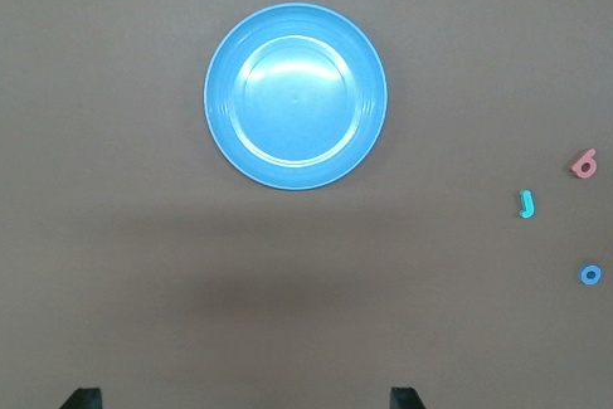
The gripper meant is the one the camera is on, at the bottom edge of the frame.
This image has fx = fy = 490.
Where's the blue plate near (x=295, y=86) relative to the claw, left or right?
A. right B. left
A

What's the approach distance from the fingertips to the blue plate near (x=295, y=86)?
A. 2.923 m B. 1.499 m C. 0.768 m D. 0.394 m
D

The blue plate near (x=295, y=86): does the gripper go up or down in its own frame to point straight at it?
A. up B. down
A

